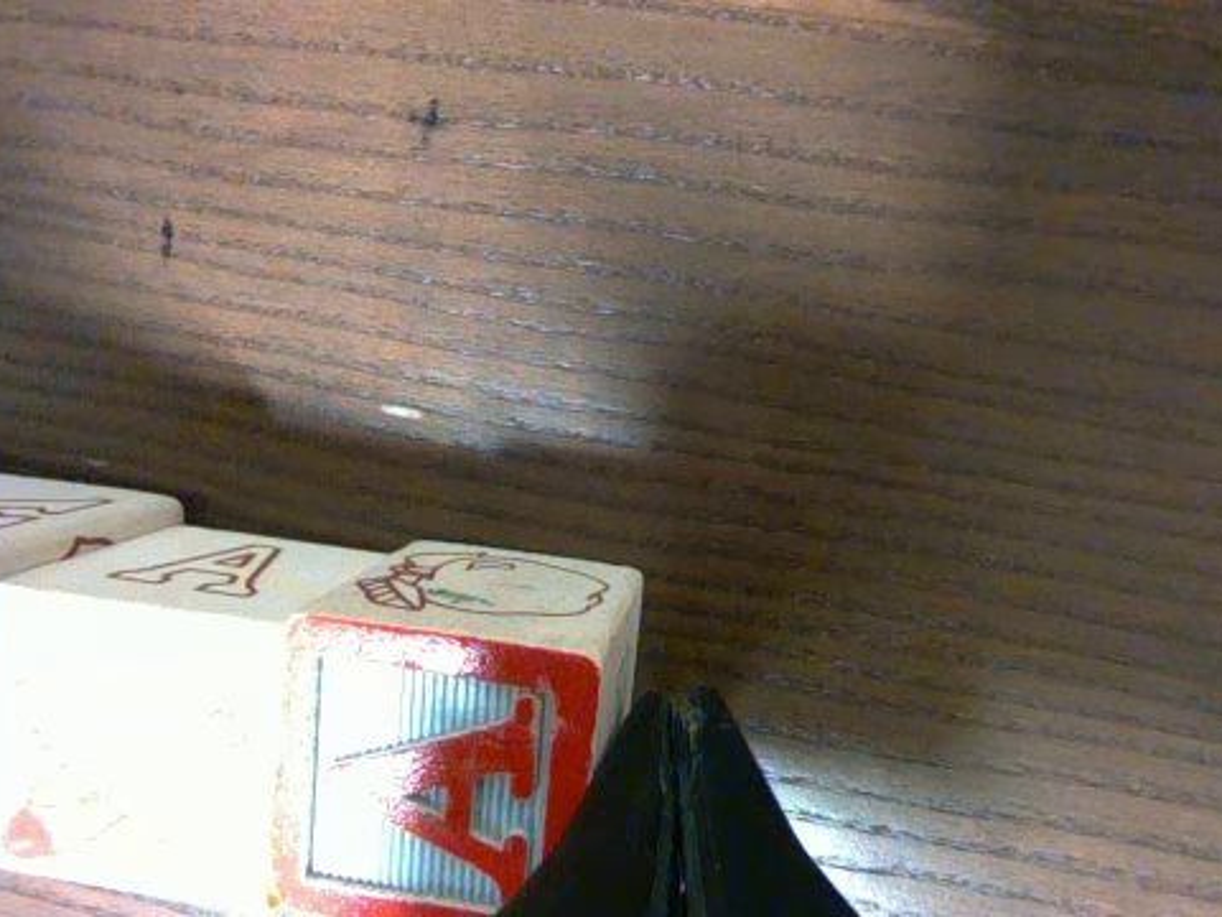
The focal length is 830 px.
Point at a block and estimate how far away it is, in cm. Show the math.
Location: (459, 653)
Opposite edges: (286, 720), (601, 747)
Size in pixels = sqrt((601 - 286)**2 + (747 - 720)**2) = 316 px
Physical size ~ 3.0 cm
Depth = focal length * physical size / size in pixels = 830 * 3.0 / 316 = 7.9 cm
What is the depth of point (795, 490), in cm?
9.8
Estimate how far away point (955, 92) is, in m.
0.090
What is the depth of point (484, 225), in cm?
9.9
